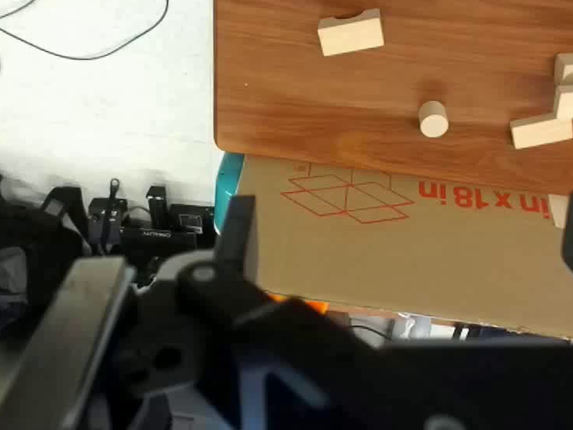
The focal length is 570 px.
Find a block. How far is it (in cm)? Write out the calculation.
Location: (346, 35)
Endpoints: (319, 39), (381, 26)
Size in the image = √((381 − 319)² + (39 − 26)²) = 63 px
Real size ≈ 6.2 cm
Distance from the camera = focal length × real size ÷ size in the image = 570 × 6.2 ÷ 63 = 56.1 cm
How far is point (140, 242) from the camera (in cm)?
190.7
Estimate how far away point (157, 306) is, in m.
0.111
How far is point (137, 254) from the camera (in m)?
1.885
